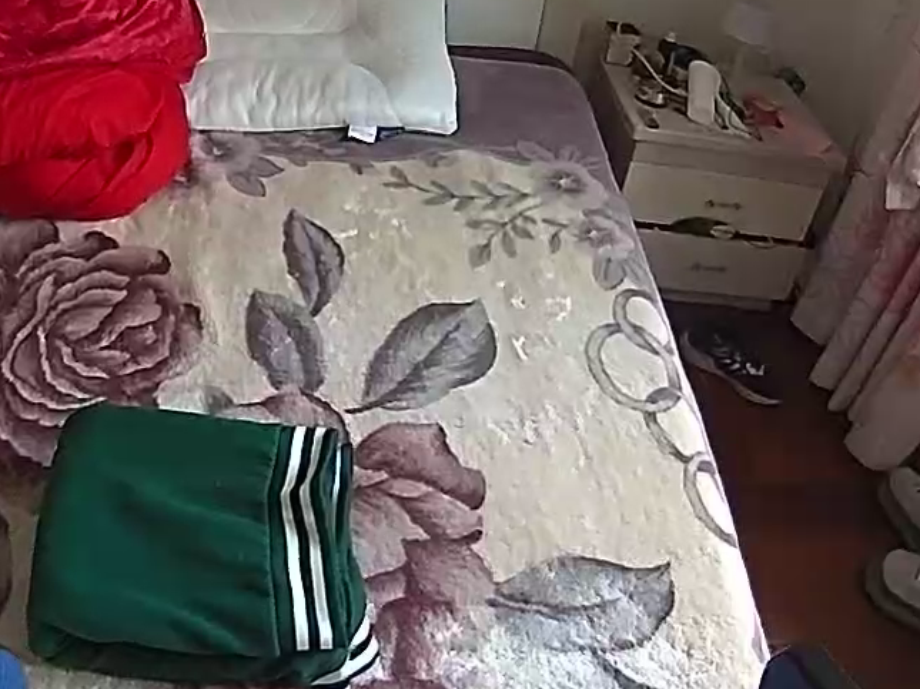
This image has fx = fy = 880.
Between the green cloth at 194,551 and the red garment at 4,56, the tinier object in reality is the green cloth.
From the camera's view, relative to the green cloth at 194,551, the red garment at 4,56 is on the left.
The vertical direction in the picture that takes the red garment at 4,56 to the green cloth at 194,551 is down.
